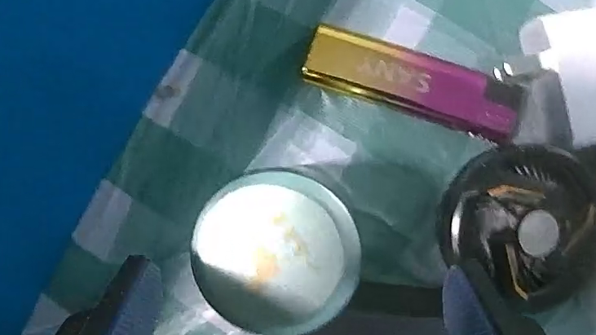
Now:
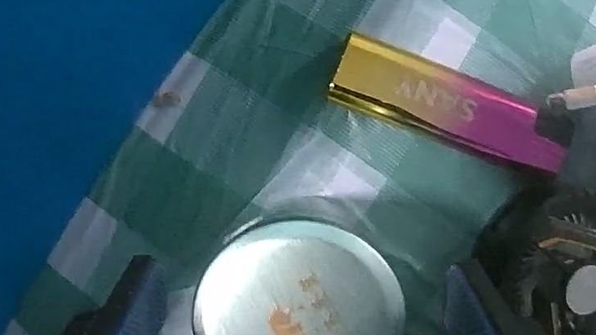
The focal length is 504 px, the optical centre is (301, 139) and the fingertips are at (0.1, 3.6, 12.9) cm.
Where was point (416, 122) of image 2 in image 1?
[380, 96]
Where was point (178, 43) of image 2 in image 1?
[174, 43]
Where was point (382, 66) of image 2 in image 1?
[347, 50]
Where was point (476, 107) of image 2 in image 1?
[430, 79]
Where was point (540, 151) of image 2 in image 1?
[492, 114]
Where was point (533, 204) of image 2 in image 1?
[488, 161]
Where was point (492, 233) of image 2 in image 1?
[454, 188]
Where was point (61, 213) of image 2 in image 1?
[83, 194]
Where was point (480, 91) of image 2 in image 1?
[434, 66]
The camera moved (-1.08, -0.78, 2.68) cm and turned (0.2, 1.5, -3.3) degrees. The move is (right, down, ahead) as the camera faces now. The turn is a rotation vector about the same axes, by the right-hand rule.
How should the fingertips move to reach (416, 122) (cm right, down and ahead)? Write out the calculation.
In image 1: (380, 96)
Lens distortion: small
Without the rotation = (380, 96) rotated by (-0.2, -1.5, 3.3) degrees = (369, 102)
Shift in x = 369 - 416 = -47 px
Pixels from centre = 369 - 301 = 68 px
Depth = (focal length × move right - pixels from centre × move ahead) / shift = (504 × (-1.08) - 68 × 2.68) / (-47) = (-544.32 - 182.24) / (-47) = -726.56 / (-47) = 15.5 cm
Right of the camera = (x - centre x) × depth / focal length = (416 - 301) × 15.5 / 504 = 3.5 cm
Down from the camera = (y - centre y) × depth / focal length = (122 - 139) × 15.5 / 504 = -0.5 cm
Offset = (right, down, depth) - fingertips = (3.5, -0.5, 15.5) - (0.1, 3.6, 12.9) = (3.4, -4.1, 2.6) cm
Is that point where the fingertips would close? no
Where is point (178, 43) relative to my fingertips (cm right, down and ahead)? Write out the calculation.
In image 1: (174, 43)
Lens distortion: small
Without the rotation = (174, 43) rotated by (-0.2, -1.5, 3.3) degrees = (166, 37)
Shift in x = 166 - 178 = -12 px
Pixels from centre = 166 - 301 = -135 px
Depth = (focal length × move right - pixels from centre × move ahead) / shift = (504 × (-1.08) - (-135) × 2.68) / (-12) = (-544.32 - (-361.8)) / (-12) = -182.52 / (-12) = 15.2 cm
Right of the camera = (x - centre x) × depth / focal length = (178 - 301) × 15.2 / 504 = -3.7 cm
Down from the camera = (y - centre y) × depth / focal length = (43 - 139) × 15.2 / 504 = -2.9 cm
Offset = (right, down, depth) - fingertips = (-3.7, -2.9, 15.2) - (0.1, 3.6, 12.9) = (-3.8, -6.5, 2.3) cm
Is that point where the fingertips would close? no
